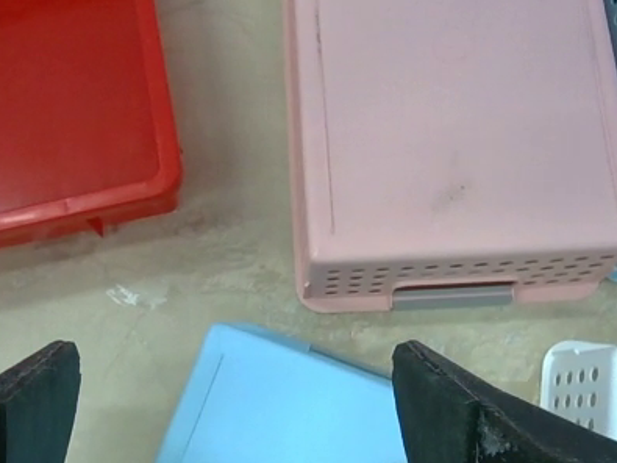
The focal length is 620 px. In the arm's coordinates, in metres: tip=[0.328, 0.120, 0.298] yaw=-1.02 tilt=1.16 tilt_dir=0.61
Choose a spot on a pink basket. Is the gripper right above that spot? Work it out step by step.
Pink basket: at (449, 94)
Going straight down, the gripper lands at: (280, 412)
Gap right in the image ≈ 0.105 m
Gap up in the image ≈ 0.187 m
Image right, in the arm's axes = (cos(yaw), sin(yaw)) = (cos(-1.02), sin(-1.02)) = (0.523, -0.852)
Image up, in the arm's axes = (-sin(yaw), cos(yaw)) = (0.852, 0.523)
Move = gap right × image right + gap up × image up = 0.105 × (0.523, -0.852) + 0.187 × (0.852, 0.523) = (0.214, 0.008) m
New position = tip + move = (0.328, 0.120) + (0.214, 0.008) = (0.542, 0.128) m
Distance to move = √(0.214² + 0.008²) = 0.214 m
Lined up (within 0.02 m)? 0.214 ≥ 0.02, so no
